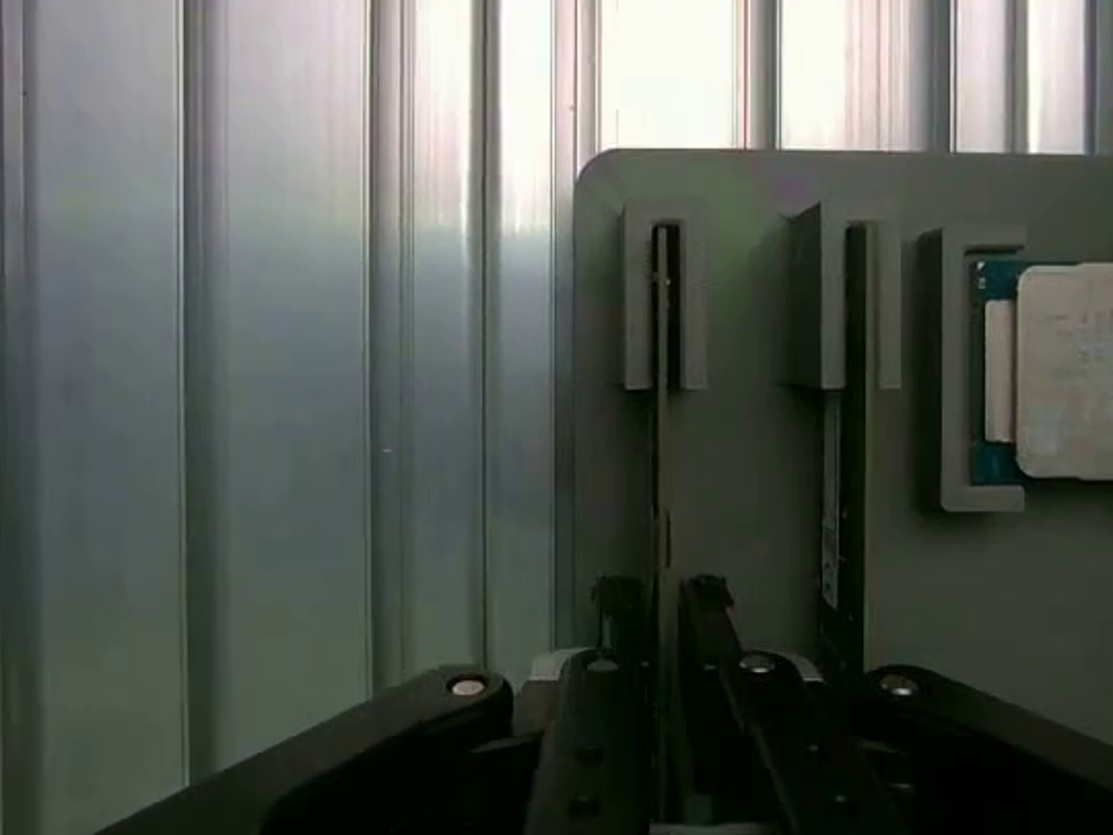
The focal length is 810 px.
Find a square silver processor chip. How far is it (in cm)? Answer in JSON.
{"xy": [1107, 365], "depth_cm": 16.2}
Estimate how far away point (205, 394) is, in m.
0.174
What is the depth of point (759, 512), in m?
0.172
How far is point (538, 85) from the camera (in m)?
0.177
